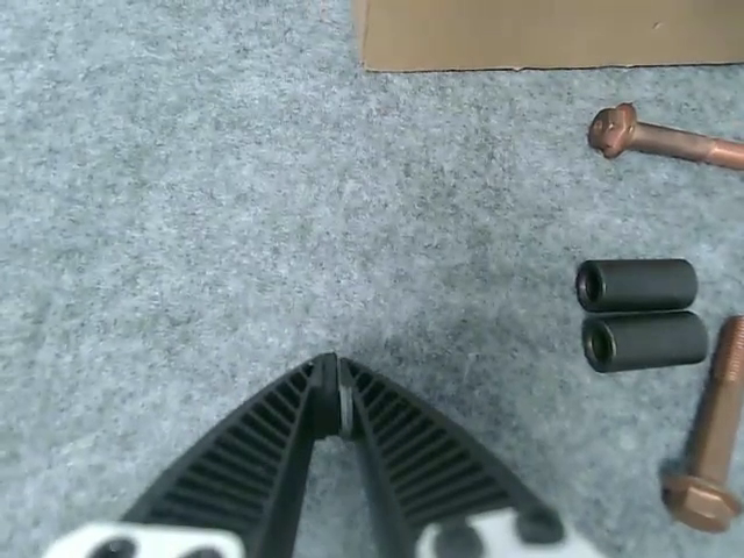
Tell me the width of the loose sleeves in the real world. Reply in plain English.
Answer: Measured across, the loose sleeves comes to 17 mm.
